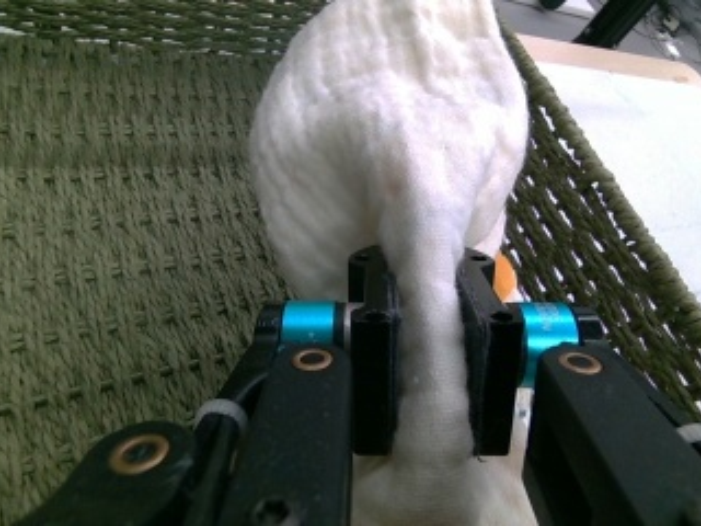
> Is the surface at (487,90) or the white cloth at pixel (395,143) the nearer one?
The white cloth at pixel (395,143)
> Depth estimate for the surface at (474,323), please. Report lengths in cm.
Roughly 8.2 cm
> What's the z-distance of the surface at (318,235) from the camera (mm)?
Roughly 127 mm
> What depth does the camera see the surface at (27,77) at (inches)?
Roughly 9.1 in
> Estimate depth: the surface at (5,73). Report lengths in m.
Roughly 0.229 m
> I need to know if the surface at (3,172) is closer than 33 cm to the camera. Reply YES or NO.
YES
